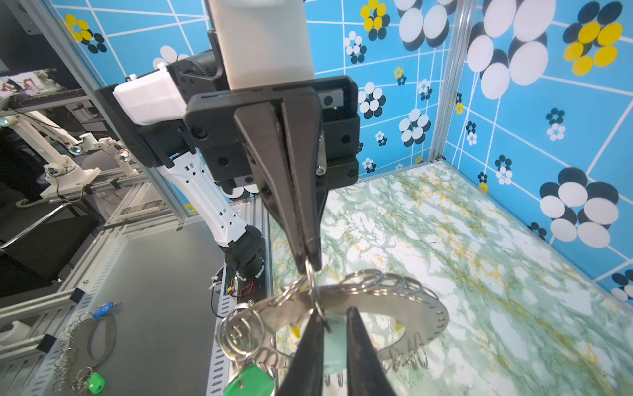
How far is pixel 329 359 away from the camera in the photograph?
0.07m

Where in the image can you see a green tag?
(250,380)

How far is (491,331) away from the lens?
45.0 cm

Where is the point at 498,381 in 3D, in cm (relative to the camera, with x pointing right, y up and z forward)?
(29.0, -31.6, 39.3)

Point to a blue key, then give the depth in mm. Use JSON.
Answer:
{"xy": [102, 309], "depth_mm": 555}

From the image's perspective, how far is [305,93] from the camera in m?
0.12

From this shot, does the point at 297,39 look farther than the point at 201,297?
No

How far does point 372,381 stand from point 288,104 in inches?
4.48

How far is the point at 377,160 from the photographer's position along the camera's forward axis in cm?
91.4

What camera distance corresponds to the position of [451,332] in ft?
1.50

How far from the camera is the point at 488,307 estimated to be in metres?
0.48

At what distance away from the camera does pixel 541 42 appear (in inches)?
20.73

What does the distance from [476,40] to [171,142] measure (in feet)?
2.82

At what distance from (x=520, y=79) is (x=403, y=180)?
41.7 centimetres

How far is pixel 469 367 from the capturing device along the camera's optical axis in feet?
1.35

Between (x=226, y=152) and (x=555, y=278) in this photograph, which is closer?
(x=226, y=152)

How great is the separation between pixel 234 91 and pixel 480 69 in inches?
32.20

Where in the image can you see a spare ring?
(99, 336)

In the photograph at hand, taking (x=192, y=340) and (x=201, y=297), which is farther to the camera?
(x=201, y=297)

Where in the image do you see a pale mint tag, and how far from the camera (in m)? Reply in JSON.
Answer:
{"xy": [334, 342], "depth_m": 0.071}

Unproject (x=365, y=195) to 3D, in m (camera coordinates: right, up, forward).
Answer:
(0.113, -0.013, 0.795)
